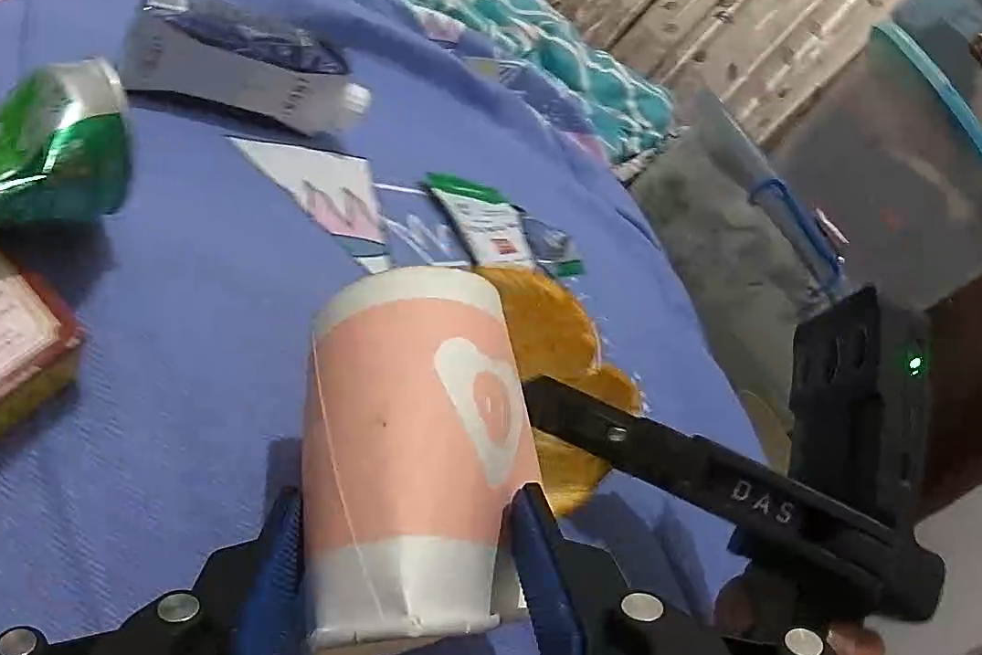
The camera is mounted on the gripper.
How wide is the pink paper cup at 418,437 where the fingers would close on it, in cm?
5.1
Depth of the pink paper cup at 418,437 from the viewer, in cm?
10.7
